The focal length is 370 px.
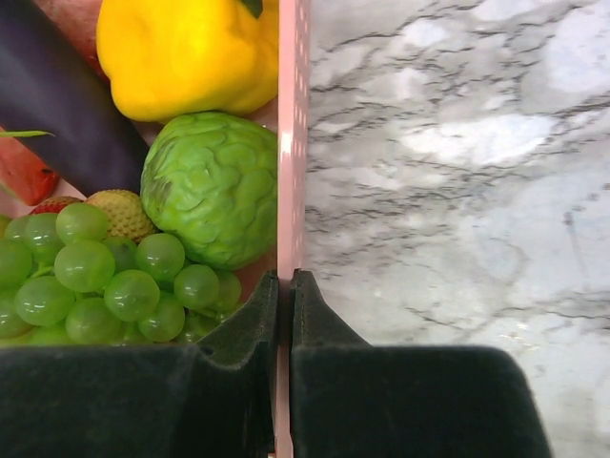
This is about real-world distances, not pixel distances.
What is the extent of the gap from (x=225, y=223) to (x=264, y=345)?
84mm

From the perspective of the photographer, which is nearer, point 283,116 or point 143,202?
point 283,116

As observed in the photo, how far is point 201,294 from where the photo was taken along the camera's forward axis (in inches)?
5.88

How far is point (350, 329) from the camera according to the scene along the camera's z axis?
0.288 ft

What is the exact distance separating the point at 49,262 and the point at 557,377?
0.26 meters

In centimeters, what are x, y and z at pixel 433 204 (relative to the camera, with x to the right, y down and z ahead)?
(6.8, -1.5, 20.4)

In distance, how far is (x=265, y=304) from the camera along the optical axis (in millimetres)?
105

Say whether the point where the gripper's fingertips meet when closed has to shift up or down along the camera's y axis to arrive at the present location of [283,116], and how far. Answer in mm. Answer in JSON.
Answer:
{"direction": "up", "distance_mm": 58}

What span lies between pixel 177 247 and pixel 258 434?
100mm

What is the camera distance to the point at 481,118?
19.4 centimetres

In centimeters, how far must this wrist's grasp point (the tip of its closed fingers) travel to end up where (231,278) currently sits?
3.5

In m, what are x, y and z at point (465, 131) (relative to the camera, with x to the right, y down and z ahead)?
(0.083, -0.053, 0.196)

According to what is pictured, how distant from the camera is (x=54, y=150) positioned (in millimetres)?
172

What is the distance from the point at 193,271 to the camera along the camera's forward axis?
0.15 metres

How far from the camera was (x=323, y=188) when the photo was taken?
0.21m

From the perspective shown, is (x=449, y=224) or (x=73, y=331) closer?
(x=73, y=331)

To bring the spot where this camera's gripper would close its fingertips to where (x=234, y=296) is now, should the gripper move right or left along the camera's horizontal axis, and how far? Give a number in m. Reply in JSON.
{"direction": "left", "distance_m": 0.027}

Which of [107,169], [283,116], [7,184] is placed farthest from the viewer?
[7,184]

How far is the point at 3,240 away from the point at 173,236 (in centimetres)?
6.1

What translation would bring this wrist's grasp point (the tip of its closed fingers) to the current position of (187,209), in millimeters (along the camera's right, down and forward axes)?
(-43, -28, 1)

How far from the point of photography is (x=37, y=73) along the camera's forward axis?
16.3 centimetres

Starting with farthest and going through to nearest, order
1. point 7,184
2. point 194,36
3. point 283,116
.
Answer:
point 7,184 > point 194,36 > point 283,116

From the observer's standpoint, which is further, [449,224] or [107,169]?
[449,224]

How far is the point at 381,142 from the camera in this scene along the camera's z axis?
0.20 meters

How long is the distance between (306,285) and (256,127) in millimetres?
81

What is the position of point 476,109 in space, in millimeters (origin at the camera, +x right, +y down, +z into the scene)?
(88, -64, 194)

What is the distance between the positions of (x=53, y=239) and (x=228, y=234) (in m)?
0.07
